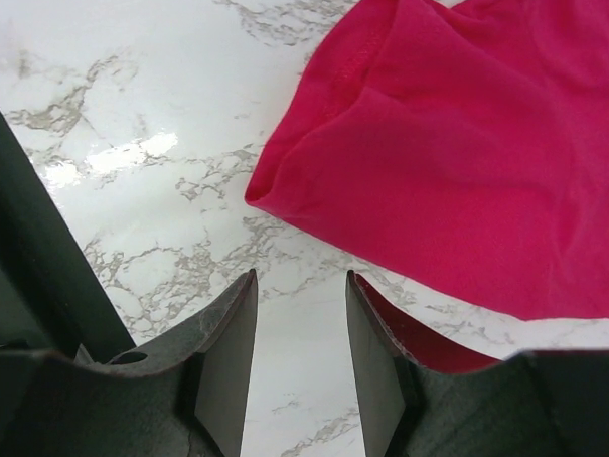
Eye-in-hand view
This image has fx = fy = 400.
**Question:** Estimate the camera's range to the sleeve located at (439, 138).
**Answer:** 200 millimetres

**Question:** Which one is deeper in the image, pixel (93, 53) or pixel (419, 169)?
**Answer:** Pixel (419, 169)

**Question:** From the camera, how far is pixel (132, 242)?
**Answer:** 199 millimetres

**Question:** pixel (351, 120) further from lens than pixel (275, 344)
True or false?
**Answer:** False

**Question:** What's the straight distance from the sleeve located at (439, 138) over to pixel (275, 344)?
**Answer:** 153 millimetres

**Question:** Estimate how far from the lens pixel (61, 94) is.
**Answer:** 167 millimetres

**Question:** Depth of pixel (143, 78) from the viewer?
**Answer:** 171 millimetres

